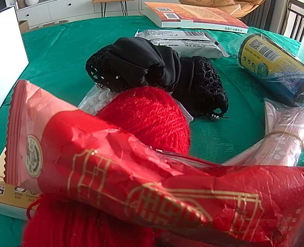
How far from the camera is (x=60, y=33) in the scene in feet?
1.195

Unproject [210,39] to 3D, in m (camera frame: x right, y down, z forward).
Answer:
(0.089, -0.131, 0.288)

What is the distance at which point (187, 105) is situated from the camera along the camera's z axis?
6.23 inches

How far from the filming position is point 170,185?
0.055 meters

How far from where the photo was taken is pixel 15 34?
218 mm

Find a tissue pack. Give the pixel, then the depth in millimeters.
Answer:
(5, 193), 88 millimeters

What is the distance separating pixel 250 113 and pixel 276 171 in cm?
13.5

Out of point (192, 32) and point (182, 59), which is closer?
point (182, 59)

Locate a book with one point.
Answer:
(191, 14)

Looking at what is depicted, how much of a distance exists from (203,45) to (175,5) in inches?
10.37

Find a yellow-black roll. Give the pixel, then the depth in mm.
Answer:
(281, 69), 185 mm

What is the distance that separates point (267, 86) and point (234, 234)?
8.16 inches

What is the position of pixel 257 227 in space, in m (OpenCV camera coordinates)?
(0.035, 0.032, 0.054)

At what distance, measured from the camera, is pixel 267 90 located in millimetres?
218

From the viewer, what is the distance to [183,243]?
7.2 cm

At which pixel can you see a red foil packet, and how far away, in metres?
(171,193), 0.054 metres

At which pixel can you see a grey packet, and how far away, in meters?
(178, 39), 0.267 meters

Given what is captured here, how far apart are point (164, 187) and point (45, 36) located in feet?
1.421

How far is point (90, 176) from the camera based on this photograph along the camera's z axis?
5.3 cm

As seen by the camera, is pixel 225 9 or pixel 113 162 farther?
pixel 225 9

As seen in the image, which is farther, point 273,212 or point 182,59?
point 182,59

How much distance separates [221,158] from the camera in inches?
5.60
